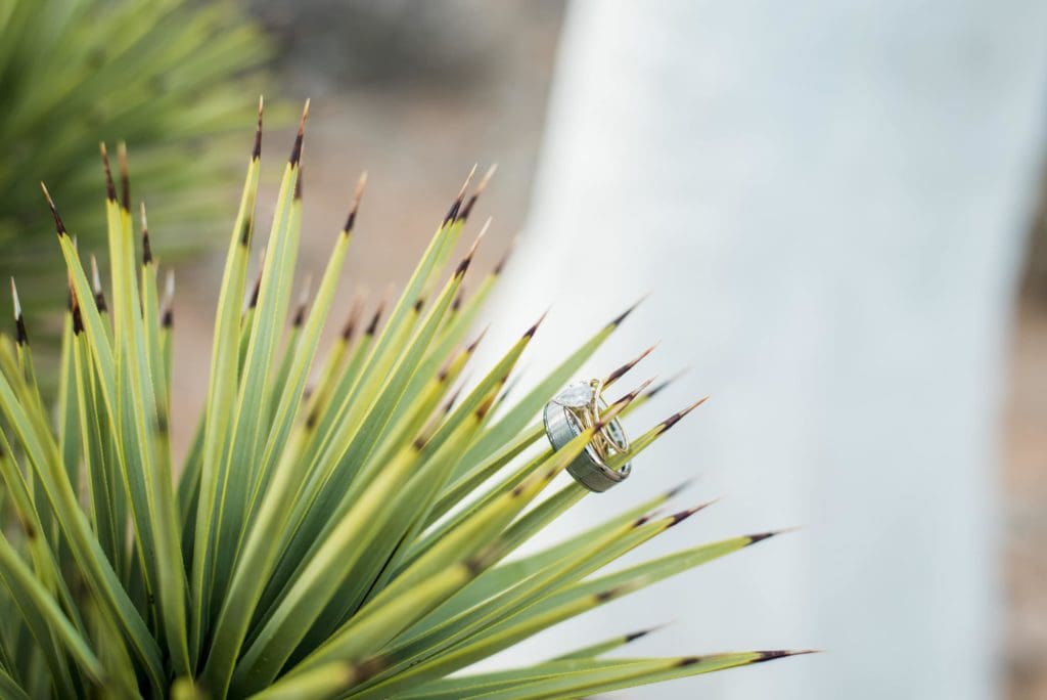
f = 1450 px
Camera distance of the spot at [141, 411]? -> ~26.4 centimetres
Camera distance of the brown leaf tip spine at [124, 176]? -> ~26.6 centimetres
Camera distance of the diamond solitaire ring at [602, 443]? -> ~28.0 centimetres
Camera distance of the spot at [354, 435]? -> ~27.0 centimetres
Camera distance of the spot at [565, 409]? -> ~28.5 centimetres
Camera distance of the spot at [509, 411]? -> ~29.4 centimetres
